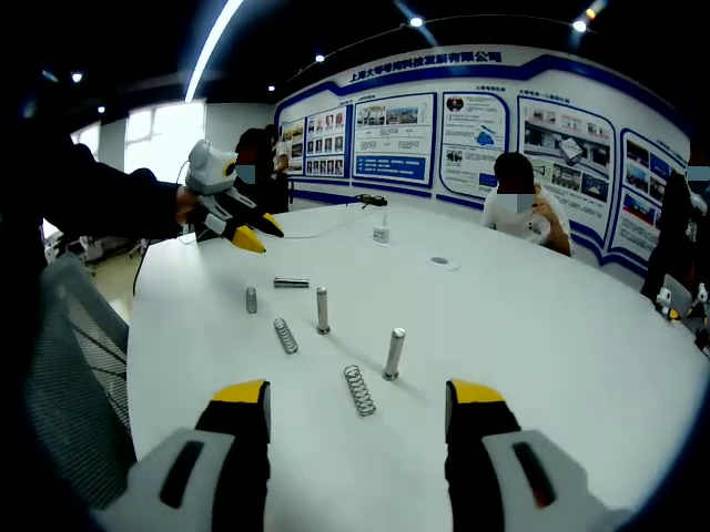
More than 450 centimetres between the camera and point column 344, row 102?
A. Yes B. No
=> B
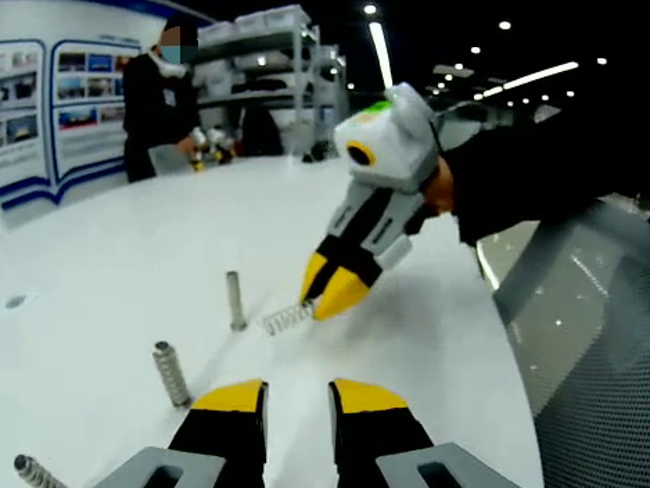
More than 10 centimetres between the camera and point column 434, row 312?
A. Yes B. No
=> A
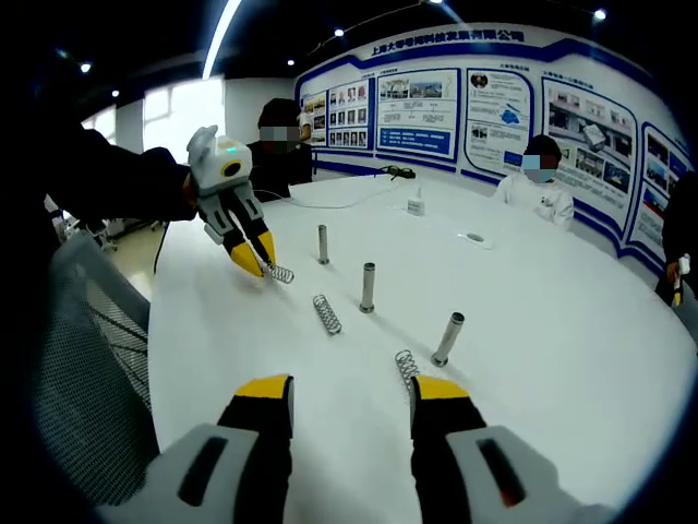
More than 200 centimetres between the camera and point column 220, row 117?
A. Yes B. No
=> A
